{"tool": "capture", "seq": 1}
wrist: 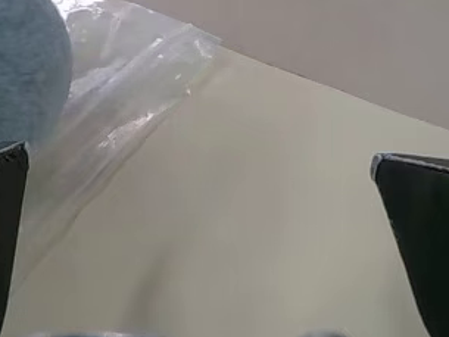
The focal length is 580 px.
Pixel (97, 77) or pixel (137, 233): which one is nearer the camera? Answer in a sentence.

Between pixel (97, 77) and pixel (137, 233), the lens is nearest to pixel (137, 233).

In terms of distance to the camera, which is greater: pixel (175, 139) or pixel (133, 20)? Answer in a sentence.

For pixel (175, 139) versus pixel (133, 20), the deeper object is pixel (133, 20).

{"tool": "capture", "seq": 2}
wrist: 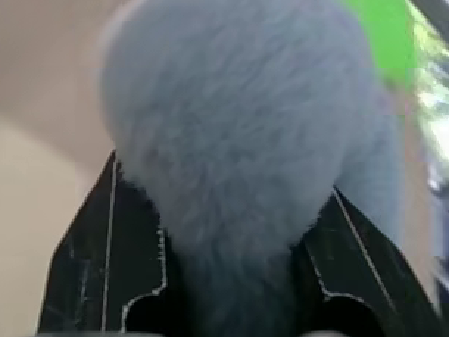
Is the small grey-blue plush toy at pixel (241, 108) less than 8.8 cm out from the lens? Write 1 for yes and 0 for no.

1

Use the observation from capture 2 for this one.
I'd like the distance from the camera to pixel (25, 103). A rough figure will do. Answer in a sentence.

From where the picture was taken, pixel (25, 103) is about 21 cm away.

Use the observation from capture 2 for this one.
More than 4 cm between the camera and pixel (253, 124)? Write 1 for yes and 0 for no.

1

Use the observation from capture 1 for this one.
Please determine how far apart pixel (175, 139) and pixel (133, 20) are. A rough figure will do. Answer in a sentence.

distance from pixel (175, 139) to pixel (133, 20) is roughly 6 cm

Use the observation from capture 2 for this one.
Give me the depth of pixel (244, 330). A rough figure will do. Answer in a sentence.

The distance from the camera to pixel (244, 330) comes out to 7 cm.

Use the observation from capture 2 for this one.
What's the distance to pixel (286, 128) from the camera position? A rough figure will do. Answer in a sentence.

Pixel (286, 128) is at a depth of 7 cm.

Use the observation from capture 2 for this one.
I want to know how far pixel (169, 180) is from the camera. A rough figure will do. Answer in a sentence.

Measured from the camera, pixel (169, 180) is 7 cm away.

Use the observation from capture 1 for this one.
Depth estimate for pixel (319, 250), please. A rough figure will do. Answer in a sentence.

Looking through the camera, pixel (319, 250) is about 18 cm away.

